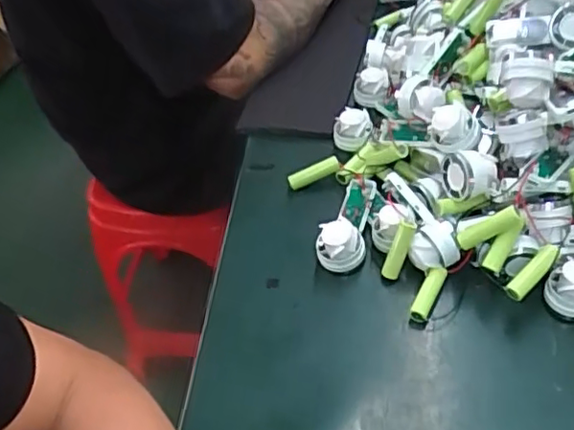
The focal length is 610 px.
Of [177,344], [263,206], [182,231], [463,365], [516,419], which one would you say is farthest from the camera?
[177,344]

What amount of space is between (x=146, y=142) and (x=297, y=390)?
0.527 metres

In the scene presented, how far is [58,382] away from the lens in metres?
0.369

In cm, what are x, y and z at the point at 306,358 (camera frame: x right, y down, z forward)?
(1.5, 11.1, 47.0)

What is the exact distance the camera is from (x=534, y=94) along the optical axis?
457 mm

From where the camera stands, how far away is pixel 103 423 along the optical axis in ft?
1.150

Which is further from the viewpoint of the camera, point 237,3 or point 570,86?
point 237,3

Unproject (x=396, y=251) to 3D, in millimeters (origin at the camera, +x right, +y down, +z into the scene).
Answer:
(92, 31, 507)

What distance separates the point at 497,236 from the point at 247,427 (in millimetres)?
235

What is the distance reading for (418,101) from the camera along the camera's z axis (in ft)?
1.777

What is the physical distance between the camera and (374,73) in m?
0.670

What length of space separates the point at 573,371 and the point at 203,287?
136.3cm

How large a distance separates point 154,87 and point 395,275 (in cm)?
40.8

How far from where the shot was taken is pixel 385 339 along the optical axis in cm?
47.0

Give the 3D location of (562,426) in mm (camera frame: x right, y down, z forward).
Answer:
(186, 144, 396)

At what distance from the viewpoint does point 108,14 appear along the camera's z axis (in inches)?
26.66

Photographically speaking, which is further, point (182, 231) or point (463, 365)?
point (182, 231)

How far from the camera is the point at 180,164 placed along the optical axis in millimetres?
889

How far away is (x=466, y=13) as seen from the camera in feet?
1.991

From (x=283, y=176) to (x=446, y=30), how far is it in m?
0.220

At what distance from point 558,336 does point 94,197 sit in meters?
0.878

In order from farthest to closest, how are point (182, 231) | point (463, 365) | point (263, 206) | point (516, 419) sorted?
point (182, 231) → point (263, 206) → point (463, 365) → point (516, 419)
